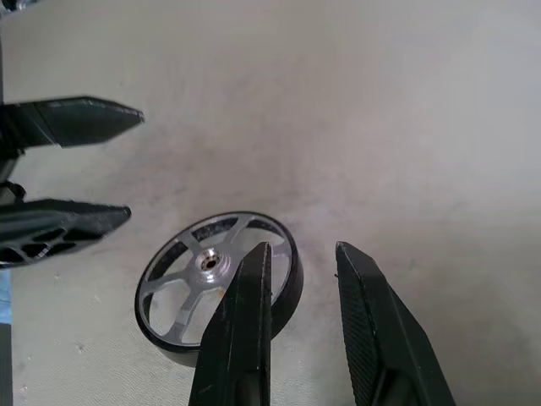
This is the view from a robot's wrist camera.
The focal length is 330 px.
Pick the farther one: point x=298, y=57 or point x=201, y=388.
=> point x=298, y=57
Tell me if point x=54, y=368 is nearer to the camera than 10 cm. Answer yes or no.
=> no
what is distance of point x=262, y=331 to the camera
Use centimetres.
=> 6.7 cm
how far away is point x=77, y=240 from the camera in this shot
Use centimetres.
=> 12.5 cm
What distance is there between point x=54, y=368 and point x=262, y=331? Use centimetres.
=> 18.6 cm
How far is point x=285, y=146 away from point x=201, y=388? Use centimetres.
=> 17.7 cm
